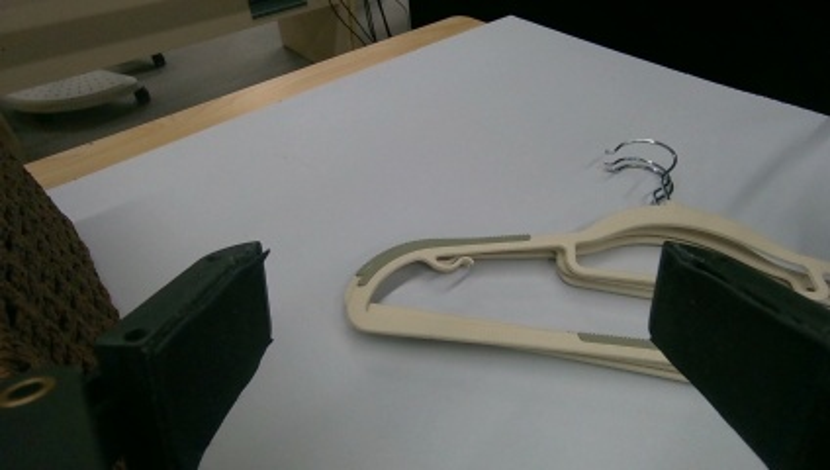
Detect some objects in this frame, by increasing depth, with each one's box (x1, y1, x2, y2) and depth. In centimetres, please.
- brown woven basket: [0, 143, 119, 378]; 17.4 cm
- beige plastic clothes hanger: [346, 202, 830, 380]; 30.3 cm

